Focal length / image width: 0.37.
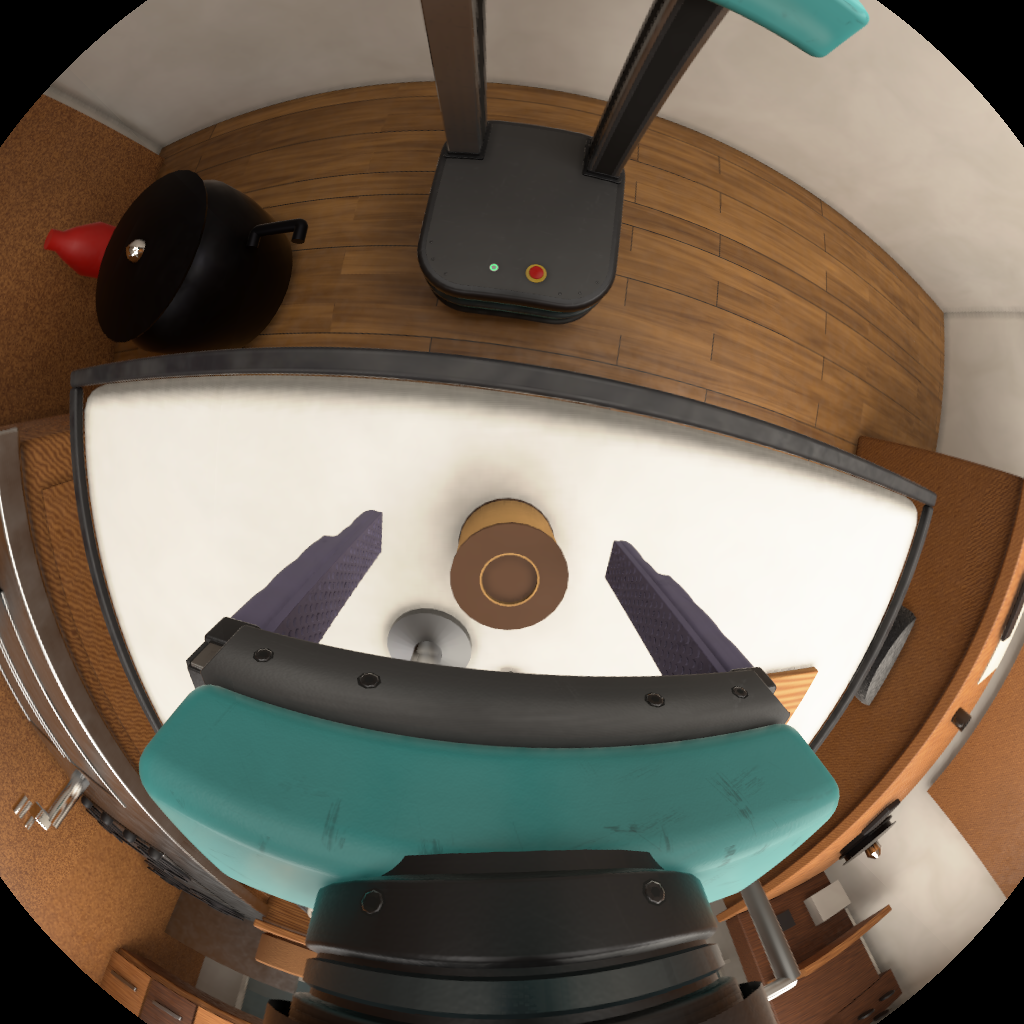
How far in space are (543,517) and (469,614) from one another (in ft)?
0.286

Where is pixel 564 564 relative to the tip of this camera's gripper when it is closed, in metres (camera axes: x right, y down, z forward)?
(0.040, 0.012, 0.016)

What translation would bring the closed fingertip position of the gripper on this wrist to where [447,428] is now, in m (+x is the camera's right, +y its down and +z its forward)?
(-0.037, -0.077, 0.049)

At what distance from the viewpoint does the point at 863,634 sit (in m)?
0.349

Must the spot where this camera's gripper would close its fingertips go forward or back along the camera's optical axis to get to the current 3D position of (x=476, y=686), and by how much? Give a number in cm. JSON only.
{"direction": "back", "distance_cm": 13.8}

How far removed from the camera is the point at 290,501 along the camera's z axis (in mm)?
265

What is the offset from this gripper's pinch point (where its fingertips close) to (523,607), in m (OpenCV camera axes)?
(0.015, 0.040, 0.023)

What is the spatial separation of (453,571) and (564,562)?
6.6 centimetres

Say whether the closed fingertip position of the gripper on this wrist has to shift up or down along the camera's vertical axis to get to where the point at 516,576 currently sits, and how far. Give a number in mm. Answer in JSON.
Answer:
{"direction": "down", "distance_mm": 20}

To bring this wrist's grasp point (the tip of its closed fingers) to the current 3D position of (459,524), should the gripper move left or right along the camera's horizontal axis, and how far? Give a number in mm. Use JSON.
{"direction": "left", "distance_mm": 30}

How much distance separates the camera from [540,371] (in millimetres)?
234

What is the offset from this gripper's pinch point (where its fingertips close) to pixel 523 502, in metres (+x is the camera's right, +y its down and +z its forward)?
(0.016, -0.026, 0.063)

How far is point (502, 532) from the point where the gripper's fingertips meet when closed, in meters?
0.012

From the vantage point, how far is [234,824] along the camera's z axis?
0.029m

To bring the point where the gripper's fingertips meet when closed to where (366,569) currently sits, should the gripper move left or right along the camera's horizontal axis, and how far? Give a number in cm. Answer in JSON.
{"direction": "left", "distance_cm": 6.3}

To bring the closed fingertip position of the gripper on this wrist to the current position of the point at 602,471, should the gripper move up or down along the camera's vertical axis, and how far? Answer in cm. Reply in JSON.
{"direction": "up", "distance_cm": 4.9}

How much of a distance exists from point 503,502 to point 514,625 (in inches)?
3.33

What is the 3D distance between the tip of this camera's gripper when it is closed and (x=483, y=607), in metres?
0.047

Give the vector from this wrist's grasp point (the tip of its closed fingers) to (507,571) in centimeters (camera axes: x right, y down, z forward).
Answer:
(0.5, 1.7, 1.9)

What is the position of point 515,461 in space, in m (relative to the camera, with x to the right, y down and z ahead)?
(0.002, -0.036, 0.265)
